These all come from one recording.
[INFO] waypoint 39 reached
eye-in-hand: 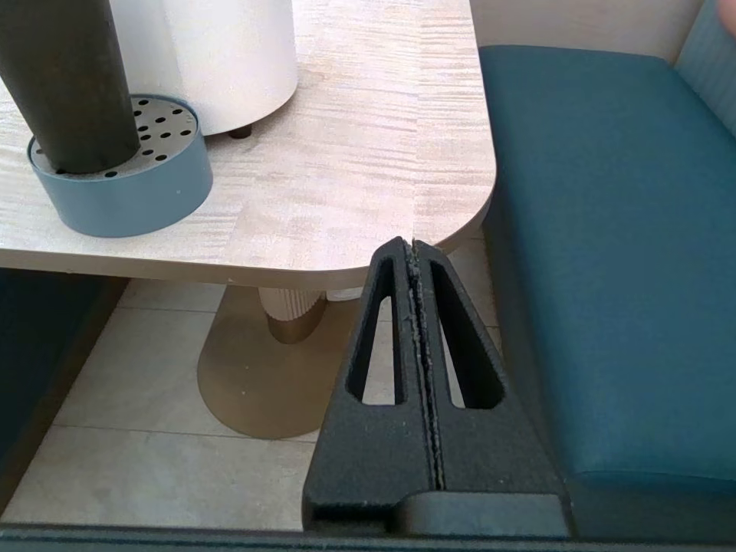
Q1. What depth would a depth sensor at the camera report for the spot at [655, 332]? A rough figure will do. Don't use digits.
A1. Fifty-seven centimetres

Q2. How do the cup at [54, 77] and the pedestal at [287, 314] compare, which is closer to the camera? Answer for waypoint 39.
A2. The cup

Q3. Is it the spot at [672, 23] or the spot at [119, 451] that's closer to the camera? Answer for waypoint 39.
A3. The spot at [119, 451]

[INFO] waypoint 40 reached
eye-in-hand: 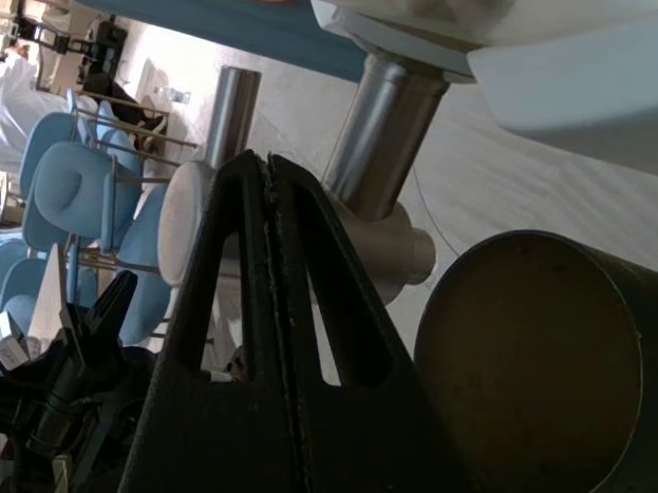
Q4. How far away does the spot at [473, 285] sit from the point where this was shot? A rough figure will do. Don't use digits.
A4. Twenty-five centimetres

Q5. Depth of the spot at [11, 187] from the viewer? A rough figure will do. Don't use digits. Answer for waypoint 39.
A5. Thirty-eight centimetres

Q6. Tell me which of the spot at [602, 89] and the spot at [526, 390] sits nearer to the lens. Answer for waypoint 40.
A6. The spot at [602, 89]

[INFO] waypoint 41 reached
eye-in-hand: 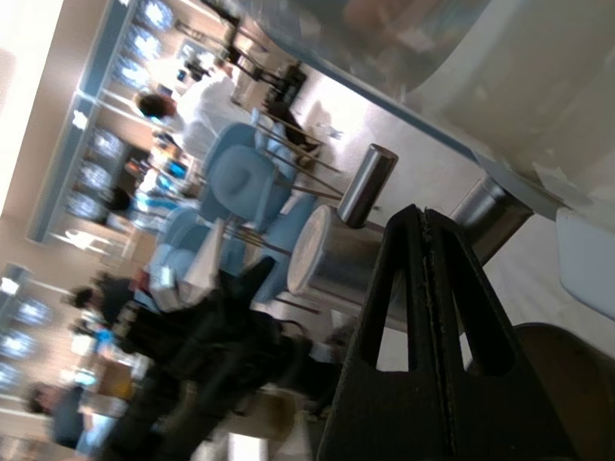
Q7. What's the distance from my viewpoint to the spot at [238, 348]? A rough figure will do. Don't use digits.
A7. Seventy centimetres

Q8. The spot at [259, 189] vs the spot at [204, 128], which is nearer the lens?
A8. The spot at [259, 189]

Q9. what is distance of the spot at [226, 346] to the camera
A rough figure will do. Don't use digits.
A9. Seventy centimetres

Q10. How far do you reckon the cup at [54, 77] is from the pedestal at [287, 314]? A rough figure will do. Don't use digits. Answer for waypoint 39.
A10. Eighty centimetres

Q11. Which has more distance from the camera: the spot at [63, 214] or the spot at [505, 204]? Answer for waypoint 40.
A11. The spot at [63, 214]

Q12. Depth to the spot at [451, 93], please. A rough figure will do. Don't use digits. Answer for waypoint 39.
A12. Forty-five centimetres

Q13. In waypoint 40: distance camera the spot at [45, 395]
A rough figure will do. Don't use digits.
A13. Sixty-nine centimetres

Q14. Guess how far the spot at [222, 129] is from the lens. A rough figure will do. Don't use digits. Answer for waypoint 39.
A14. Forty-two centimetres

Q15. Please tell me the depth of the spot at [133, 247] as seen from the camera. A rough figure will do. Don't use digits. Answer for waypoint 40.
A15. Two hundred sixty-six centimetres

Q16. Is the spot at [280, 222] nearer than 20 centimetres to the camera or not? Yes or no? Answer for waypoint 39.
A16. No

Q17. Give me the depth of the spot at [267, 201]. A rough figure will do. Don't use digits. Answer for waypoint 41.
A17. Two hundred eighty-one centimetres

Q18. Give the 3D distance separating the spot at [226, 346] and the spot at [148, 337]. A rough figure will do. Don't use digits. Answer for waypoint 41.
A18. Ten centimetres

